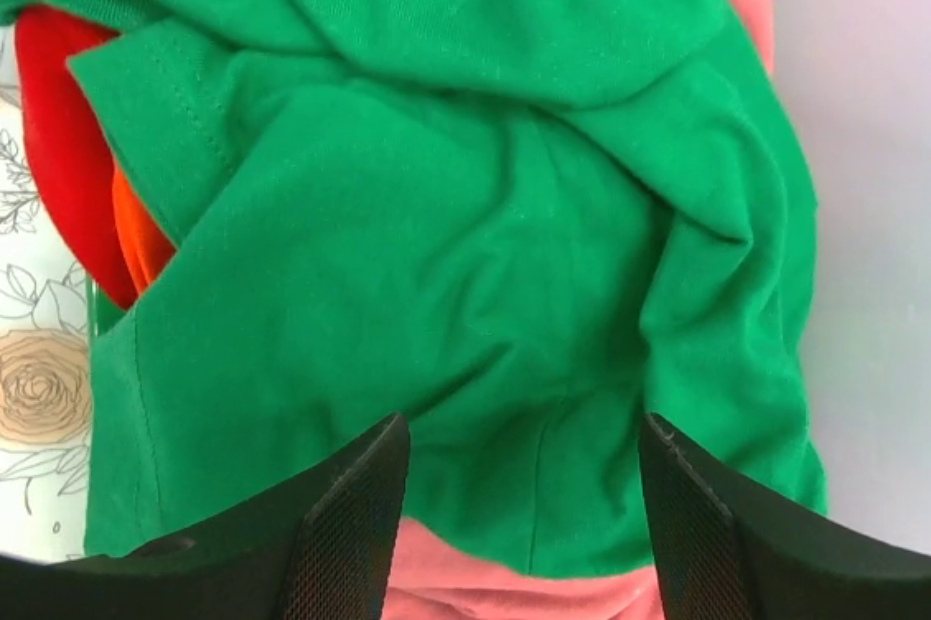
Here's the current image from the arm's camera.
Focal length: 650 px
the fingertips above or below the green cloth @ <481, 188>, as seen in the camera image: below
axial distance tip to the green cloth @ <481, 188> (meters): 0.041
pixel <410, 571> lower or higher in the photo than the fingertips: lower
